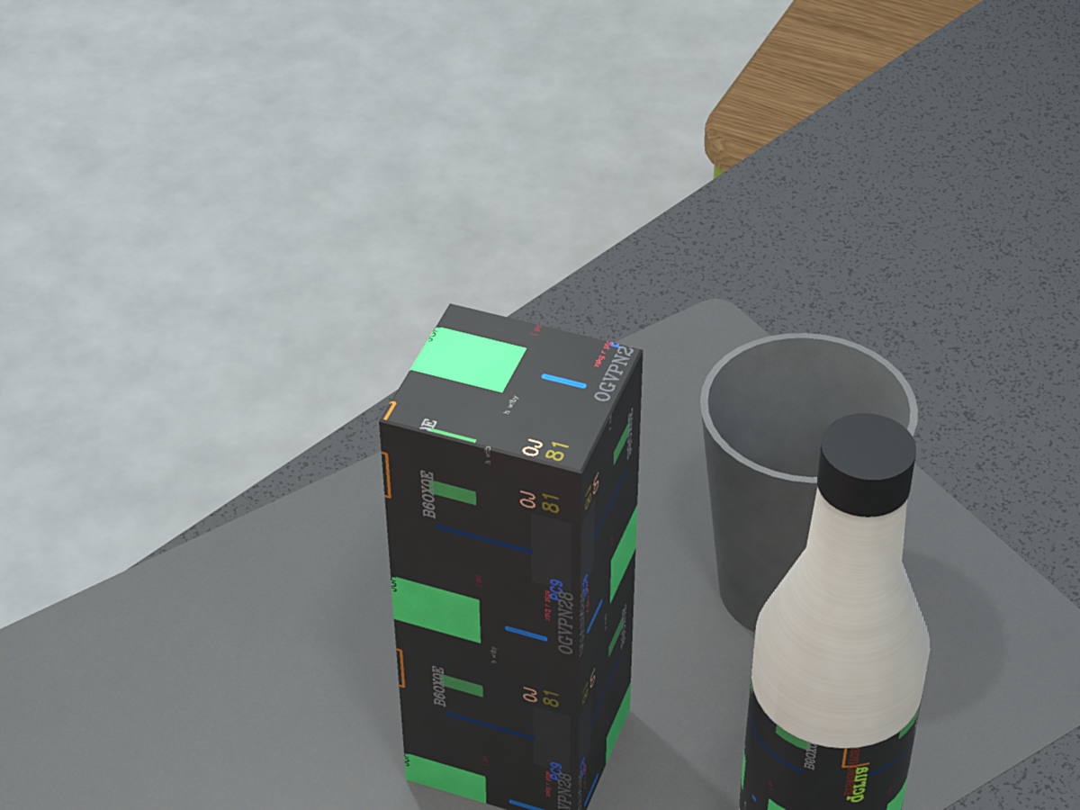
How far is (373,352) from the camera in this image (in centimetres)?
224.5

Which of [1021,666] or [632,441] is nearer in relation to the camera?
[632,441]

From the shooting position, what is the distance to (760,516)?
0.89 metres

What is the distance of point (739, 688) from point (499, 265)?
1.44 m

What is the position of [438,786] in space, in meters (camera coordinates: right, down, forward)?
(-0.040, 0.152, 0.892)

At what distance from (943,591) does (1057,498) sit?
0.08 meters

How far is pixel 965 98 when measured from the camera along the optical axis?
1.23 metres

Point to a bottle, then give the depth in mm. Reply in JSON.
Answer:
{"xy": [841, 640], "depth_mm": 739}

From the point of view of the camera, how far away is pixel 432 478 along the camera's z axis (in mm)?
768

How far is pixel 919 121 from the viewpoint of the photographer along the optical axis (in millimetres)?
1217

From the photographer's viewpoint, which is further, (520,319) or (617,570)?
(520,319)

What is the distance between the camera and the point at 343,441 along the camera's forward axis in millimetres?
1039

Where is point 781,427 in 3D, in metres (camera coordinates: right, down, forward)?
(0.103, 0.009, 0.952)

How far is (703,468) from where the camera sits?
3.362 feet

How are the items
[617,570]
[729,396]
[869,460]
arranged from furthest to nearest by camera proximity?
1. [729,396]
2. [617,570]
3. [869,460]

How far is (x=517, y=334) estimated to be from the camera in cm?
78.9

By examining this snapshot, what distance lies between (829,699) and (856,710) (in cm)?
1.0

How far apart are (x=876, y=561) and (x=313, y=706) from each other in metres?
0.30
